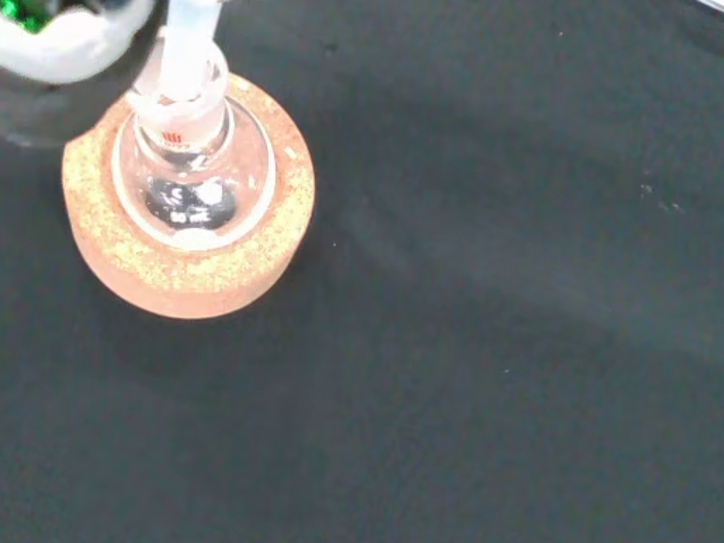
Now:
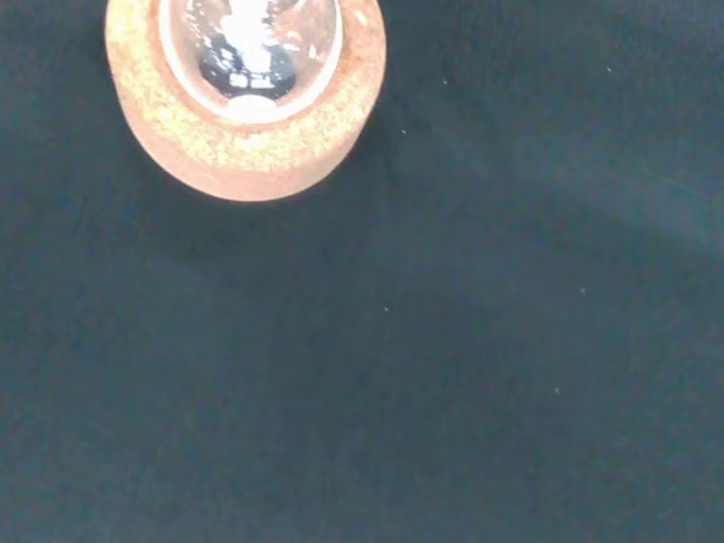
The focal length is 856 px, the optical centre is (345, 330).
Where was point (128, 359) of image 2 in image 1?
[97, 475]
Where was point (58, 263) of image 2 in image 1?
[25, 392]
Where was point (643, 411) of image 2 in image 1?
[572, 477]
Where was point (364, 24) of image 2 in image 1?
[294, 158]
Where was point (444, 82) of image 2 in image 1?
[366, 199]
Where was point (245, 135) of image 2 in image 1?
[196, 261]
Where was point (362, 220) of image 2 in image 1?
[304, 326]
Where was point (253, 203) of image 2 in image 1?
[206, 319]
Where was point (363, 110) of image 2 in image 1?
[298, 231]
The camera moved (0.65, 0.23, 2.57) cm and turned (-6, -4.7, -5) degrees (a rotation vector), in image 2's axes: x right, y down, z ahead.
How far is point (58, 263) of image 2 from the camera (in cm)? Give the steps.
Same point in image 1: (25, 392)
Lens distortion: small
Corrected for the turn = (25, 392) rotated by (6, 4.7, 5) degrees = (103, 278)
Parallax in x = 103 - 58 = 45 px
Pixels from centre = 103 - 345 = -242 px
Depth = (focal length * move right - pixels from centre * move ahead) / parallax = (856 * 0.65 - (-242) * 2.57) / 45 = (556.4 - (-621.94)) / 45 = 1178.34 / 45 = 26.2 cm
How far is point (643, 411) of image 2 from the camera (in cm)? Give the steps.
Same point in image 1: (572, 477)
Lens distortion: small
Corrected for the turn = (572, 477) rotated by (6, 4.7, 5) degrees = (635, 411)
Parallax in x = 635 - 643 = -8 px, too small to triangulate
Depth ~ 28.2 cm
